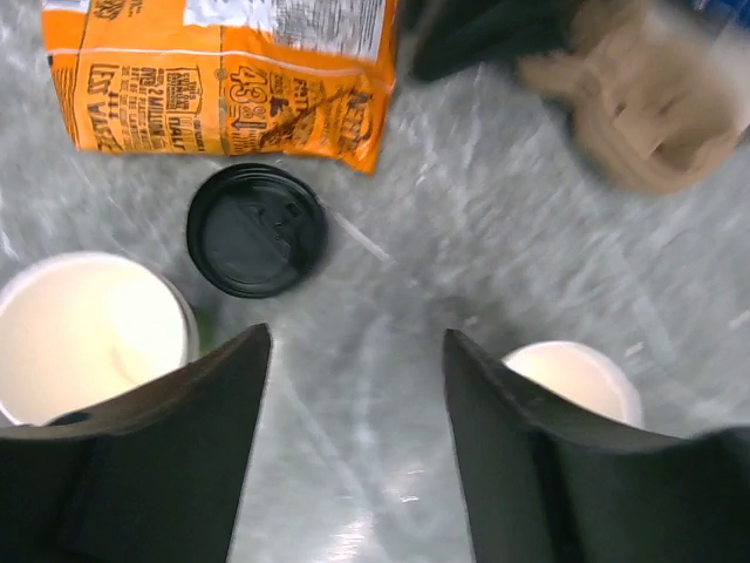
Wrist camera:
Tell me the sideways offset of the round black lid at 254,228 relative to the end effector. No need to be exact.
For the round black lid at 254,228: 8 cm left.

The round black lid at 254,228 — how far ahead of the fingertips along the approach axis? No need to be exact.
About 15 cm along the axis.

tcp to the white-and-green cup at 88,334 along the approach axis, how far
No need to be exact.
Still 3 cm.

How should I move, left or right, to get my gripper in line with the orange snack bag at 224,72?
Easy: left.

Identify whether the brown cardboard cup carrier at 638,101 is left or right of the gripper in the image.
Right, I think.

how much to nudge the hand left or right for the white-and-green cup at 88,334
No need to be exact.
Approximately 13 cm left.

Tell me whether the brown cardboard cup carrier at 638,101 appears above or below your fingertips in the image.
In the image, the brown cardboard cup carrier at 638,101 is above the fingertips.

